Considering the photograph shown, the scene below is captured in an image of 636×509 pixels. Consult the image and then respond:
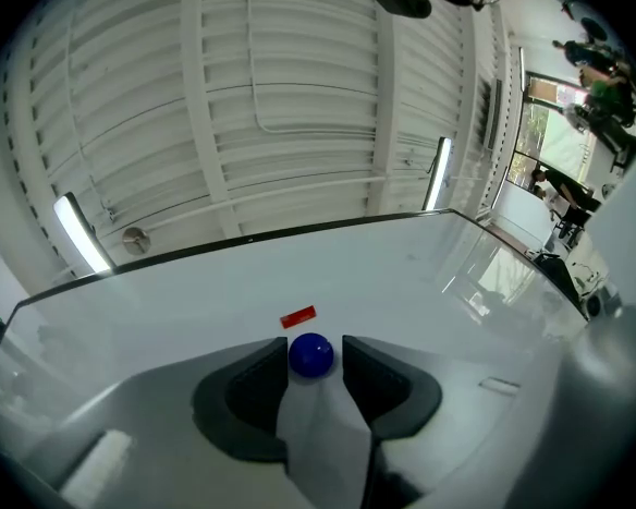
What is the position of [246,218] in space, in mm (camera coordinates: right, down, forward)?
(-610, -311, 1323)

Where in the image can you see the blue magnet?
(310,356)

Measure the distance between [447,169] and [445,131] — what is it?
0.731 m

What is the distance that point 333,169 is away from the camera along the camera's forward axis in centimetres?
137.5

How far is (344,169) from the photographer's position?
4.657ft

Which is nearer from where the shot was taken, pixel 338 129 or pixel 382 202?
pixel 338 129

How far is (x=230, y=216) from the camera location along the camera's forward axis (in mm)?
1120

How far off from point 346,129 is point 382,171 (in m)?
0.516

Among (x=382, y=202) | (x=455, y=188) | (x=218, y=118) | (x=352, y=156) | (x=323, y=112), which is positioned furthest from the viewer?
(x=455, y=188)

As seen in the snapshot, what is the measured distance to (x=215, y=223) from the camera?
4.004 ft

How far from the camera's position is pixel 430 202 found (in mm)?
1622

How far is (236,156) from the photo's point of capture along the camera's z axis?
3.313ft

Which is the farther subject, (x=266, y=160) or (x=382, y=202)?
(x=382, y=202)

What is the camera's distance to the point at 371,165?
1497mm

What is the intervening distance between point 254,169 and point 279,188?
0.249 m

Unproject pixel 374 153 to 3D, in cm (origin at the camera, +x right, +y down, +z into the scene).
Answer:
(55.0, -98.9, 142.2)

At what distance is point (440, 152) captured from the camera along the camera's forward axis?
126.9 cm

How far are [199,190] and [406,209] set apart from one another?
2.342m
